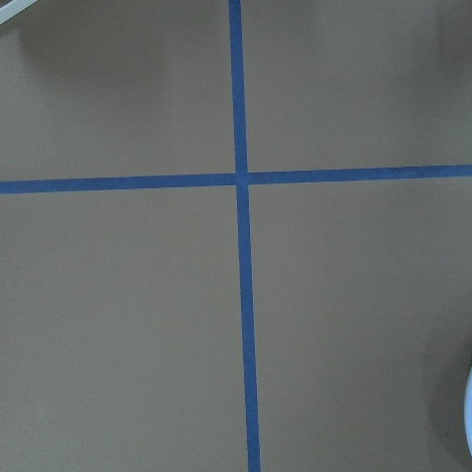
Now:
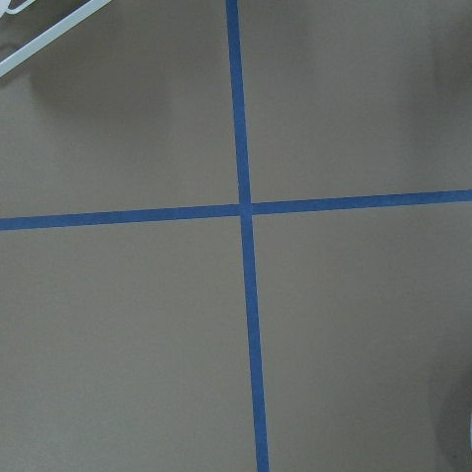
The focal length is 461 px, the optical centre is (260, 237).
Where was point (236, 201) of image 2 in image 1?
[232, 170]
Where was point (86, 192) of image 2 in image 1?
[76, 156]
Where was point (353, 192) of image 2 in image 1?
[352, 164]
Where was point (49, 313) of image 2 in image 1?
[35, 281]
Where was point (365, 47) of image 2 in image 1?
[368, 14]
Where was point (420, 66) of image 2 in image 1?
[424, 37]
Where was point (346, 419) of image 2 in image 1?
[339, 395]
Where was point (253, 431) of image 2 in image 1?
[245, 405]
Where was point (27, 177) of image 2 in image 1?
[14, 138]
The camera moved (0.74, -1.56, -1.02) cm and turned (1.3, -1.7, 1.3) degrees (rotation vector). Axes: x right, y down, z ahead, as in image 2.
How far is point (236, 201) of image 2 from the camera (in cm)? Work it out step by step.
Match in image 1: (232, 170)
Lens distortion: small
With the camera's turn undone = (232, 170) rotated by (-1.3, 1.7, -1.3) degrees = (244, 181)
Shift in y = 181 − 201 = -20 px
Pixels from centre = 181 − 237 = -56 px
Depth = (focal length × move down − pixels from centre × move ahead) / shift = (461 × (-1.56) − (-56) × (-1.02)) / (-20) = (-719.16 − 57.12) / (-20) = -776.28 / (-20) = 38.8 cm
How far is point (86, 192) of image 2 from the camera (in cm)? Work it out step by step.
Match in image 1: (76, 156)
Lens distortion: small
With the camera's turn undone = (76, 156) rotated by (-1.3, 1.7, -1.3) degrees = (91, 172)
Shift in y = 172 − 192 = -20 px
Pixels from centre = 172 − 237 = -65 px
Depth = (focal length × move down − pixels from centre × move ahead) / shift = (461 × (-1.56) − (-65) × (-1.02)) / (-20) = (-719.16 − 66.3) / (-20) = -785.46 / (-20) = 39.3 cm
